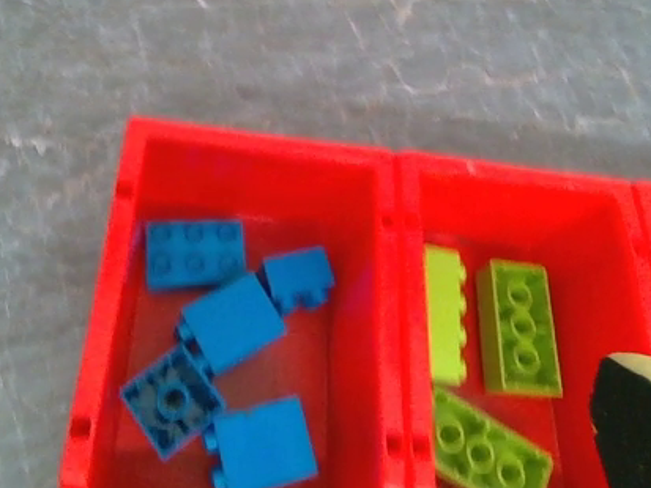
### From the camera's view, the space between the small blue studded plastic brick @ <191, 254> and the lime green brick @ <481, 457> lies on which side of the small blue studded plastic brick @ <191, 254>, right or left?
Right.

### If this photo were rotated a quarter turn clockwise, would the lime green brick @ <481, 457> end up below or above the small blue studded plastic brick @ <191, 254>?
Below.

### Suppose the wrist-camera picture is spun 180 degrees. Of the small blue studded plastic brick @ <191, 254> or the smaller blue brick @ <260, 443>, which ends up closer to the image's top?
The smaller blue brick.

